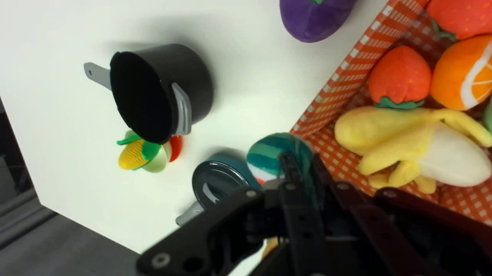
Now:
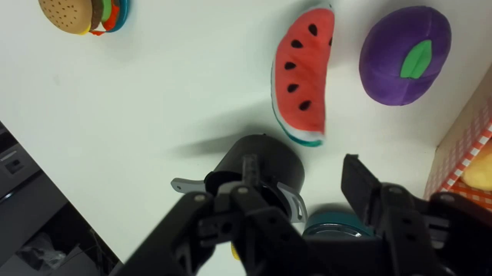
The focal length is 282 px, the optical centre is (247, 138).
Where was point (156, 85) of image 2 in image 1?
out of view
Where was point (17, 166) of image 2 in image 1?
out of view
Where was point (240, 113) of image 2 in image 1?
[176, 21]
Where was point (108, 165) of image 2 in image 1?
[40, 44]
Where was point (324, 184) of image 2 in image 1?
[230, 125]
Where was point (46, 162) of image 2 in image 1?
out of view
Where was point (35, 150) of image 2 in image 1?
out of view
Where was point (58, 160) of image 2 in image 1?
out of view
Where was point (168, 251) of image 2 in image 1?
on the gripper
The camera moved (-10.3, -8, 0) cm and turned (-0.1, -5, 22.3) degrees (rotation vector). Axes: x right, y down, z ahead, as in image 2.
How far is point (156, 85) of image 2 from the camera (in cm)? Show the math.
Same point in image 1: out of view, so can't triangulate
Depth by eye: about 40.0 cm
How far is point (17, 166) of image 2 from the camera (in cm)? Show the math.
Same point in image 1: out of view, so can't triangulate
Depth by eye: about 258.0 cm
